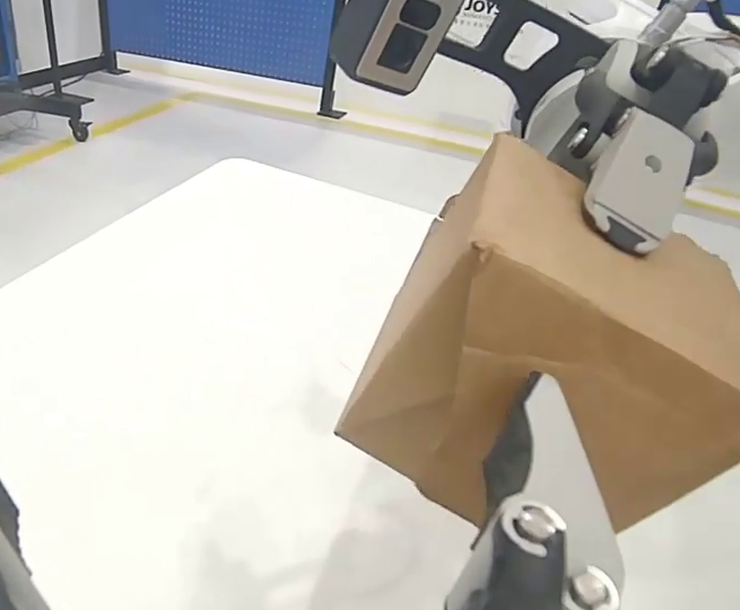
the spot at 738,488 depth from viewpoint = 0.44 meters
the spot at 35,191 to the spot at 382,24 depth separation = 1.64 meters
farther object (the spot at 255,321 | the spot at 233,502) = the spot at 255,321
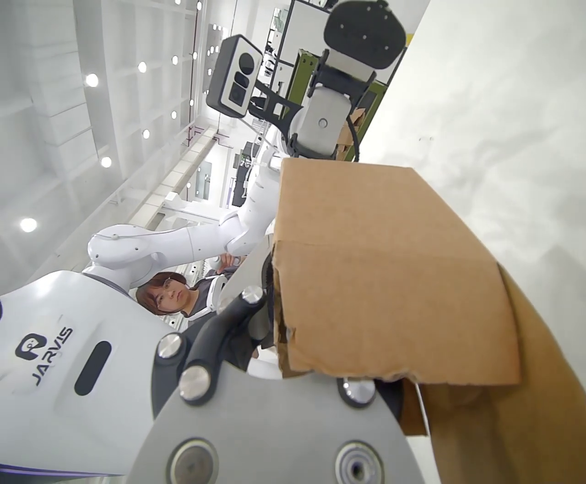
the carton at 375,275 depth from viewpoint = 0.07 meters
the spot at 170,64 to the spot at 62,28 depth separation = 2.21 meters
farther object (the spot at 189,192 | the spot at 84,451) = the spot at 189,192
